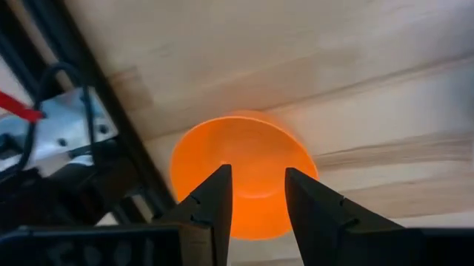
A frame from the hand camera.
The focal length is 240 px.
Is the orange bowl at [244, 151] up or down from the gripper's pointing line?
Move the gripper down.
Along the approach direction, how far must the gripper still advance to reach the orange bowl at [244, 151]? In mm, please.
The orange bowl at [244, 151]: 108 millimetres.
